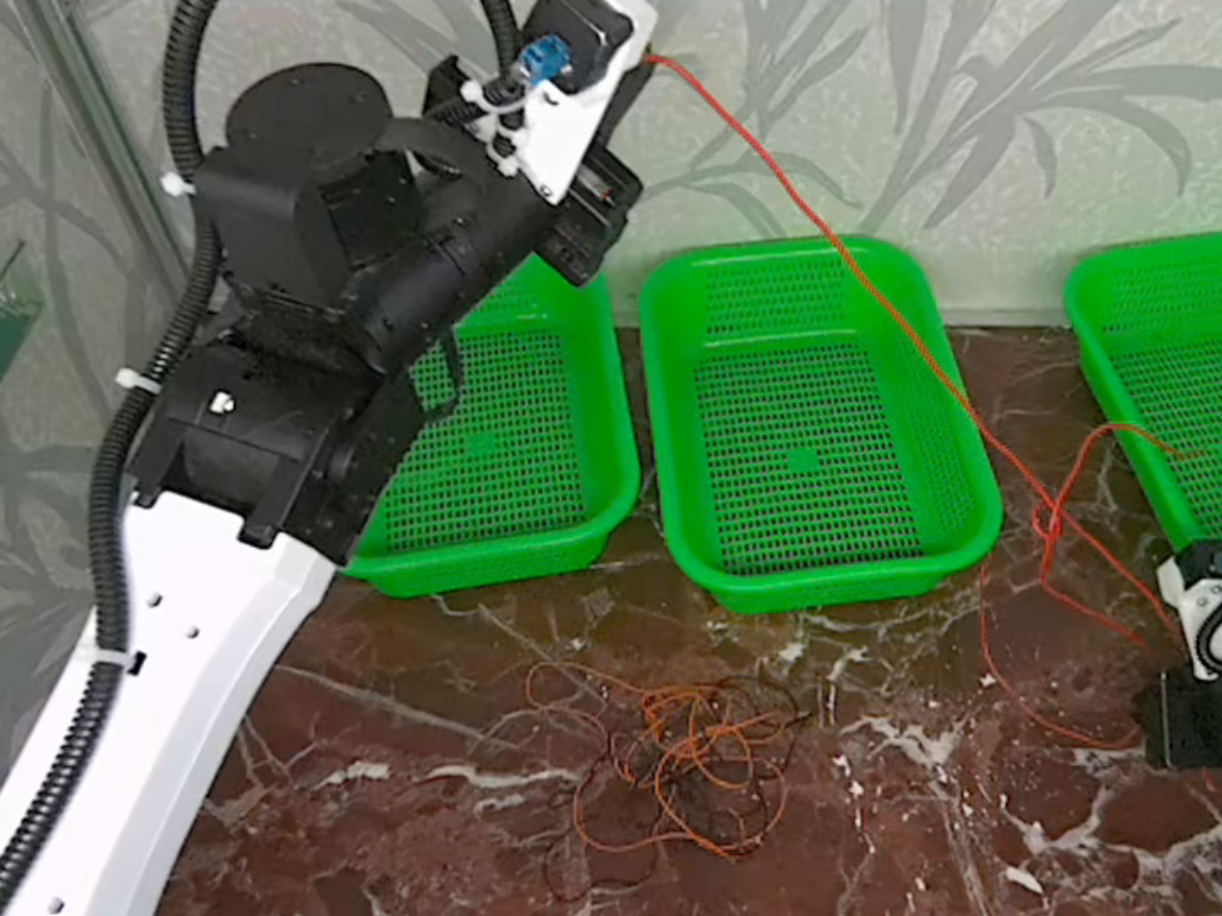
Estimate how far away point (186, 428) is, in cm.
45.2
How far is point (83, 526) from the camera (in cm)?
43.7
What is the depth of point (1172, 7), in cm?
103.1
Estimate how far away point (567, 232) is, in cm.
54.8
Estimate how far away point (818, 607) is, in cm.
103.3
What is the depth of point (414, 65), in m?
1.06
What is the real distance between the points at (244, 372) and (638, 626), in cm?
60.5
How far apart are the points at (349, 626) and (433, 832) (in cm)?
19.9
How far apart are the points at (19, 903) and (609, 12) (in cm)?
36.7
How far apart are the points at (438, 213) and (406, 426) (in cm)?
8.8
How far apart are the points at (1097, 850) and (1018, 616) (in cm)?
20.3
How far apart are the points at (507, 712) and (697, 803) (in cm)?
16.9
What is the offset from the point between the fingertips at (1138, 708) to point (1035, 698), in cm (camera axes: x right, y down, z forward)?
-5.7, 0.9, 7.4
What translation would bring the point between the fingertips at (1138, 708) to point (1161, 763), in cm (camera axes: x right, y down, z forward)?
-1.8, 1.2, -10.4
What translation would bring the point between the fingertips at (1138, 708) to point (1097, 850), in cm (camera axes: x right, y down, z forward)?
-3.0, 10.3, -0.2
